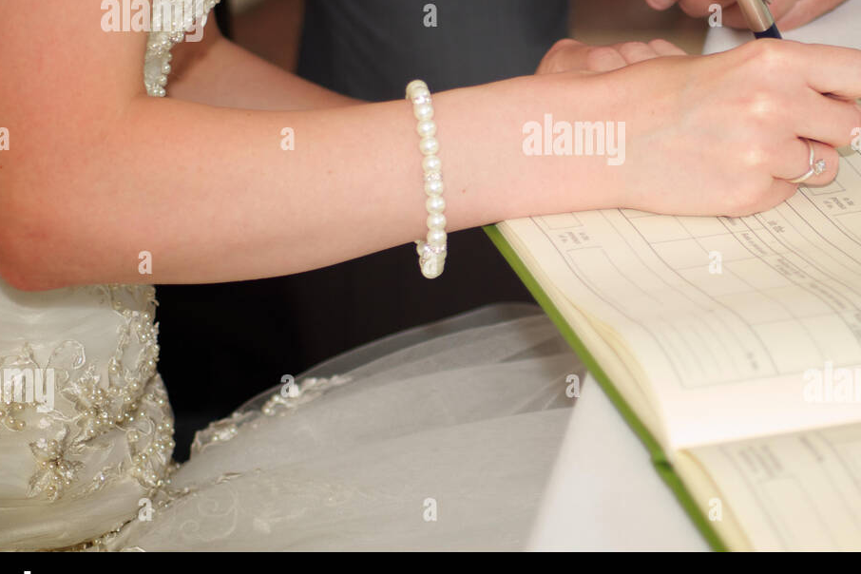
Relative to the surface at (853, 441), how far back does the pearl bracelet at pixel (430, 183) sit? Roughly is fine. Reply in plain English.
The depth gap between the surface at (853, 441) and the farther pearl bracelet at pixel (430, 183) is 9 cm.

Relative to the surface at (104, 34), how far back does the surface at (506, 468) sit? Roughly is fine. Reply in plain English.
The depth gap between the surface at (104, 34) and the farther surface at (506, 468) is 7 cm.

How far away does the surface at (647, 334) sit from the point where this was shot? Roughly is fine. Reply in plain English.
Measured from the camera, the surface at (647, 334) is 41 cm away.

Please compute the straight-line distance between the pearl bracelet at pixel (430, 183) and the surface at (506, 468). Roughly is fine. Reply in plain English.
From the pearl bracelet at pixel (430, 183) to the surface at (506, 468) it is 13 cm.

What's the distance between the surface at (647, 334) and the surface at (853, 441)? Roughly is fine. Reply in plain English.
From the surface at (647, 334) to the surface at (853, 441) it is 7 cm.

